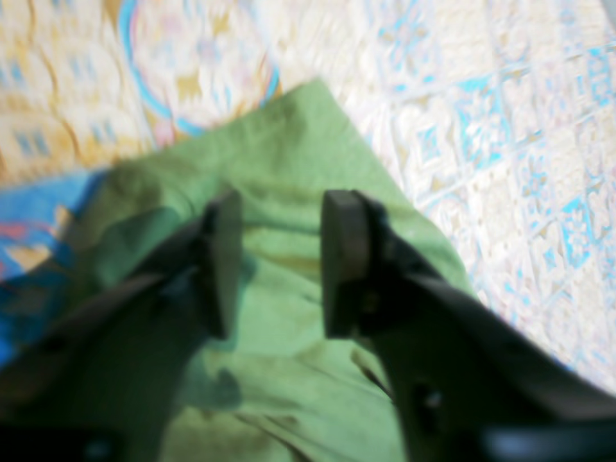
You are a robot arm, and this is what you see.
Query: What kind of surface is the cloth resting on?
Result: It is resting on a pale surface with a colourful pattern that includes a lot of blue.
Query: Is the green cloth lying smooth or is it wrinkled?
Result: The green cloth is wrinkled, with several creases and folds.
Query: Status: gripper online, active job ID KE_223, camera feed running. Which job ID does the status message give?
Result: The active job ID is KE_223.
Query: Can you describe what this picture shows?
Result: A rumpled green cloth lies on a pale, blue-patterned surface, with the two dark, blurry fingers of a gripper in front of it.
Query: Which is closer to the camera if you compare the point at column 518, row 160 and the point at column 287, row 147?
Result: the point at column 287, row 147
